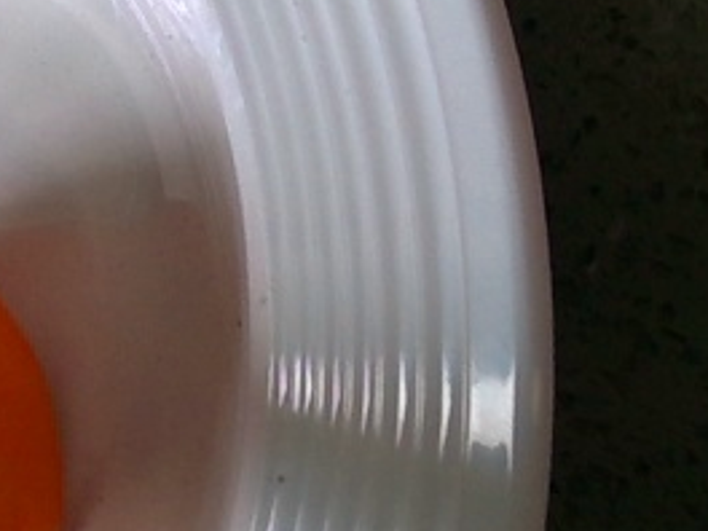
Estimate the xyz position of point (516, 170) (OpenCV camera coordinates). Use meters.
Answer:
(0.012, -0.007, 0.082)

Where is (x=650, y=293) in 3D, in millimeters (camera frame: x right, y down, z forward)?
(29, 3, 111)

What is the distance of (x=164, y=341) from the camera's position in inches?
5.25

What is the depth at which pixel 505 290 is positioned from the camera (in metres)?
0.082

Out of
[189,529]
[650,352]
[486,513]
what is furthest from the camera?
[189,529]

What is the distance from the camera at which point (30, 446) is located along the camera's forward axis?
0.130 meters

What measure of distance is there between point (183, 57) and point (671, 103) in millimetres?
55

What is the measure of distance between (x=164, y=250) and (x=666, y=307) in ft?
0.195

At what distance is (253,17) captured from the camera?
0.100 metres

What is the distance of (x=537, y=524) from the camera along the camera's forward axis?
0.081 meters

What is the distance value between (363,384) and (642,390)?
1.34 inches

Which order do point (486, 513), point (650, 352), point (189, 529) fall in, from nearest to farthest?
point (486, 513) < point (650, 352) < point (189, 529)

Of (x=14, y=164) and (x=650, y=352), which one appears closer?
(x=650, y=352)

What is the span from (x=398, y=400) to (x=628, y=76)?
0.148 feet

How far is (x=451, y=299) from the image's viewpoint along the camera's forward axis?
86 mm

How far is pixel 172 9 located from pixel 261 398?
0.165ft

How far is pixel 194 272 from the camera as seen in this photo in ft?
0.430

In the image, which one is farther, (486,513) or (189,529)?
(189,529)

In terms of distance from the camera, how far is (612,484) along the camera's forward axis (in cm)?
11.2

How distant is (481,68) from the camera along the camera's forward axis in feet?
0.273

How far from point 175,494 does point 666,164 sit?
69 millimetres

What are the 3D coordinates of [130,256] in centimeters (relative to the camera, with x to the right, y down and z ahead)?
(-2.9, -0.1, 13.6)
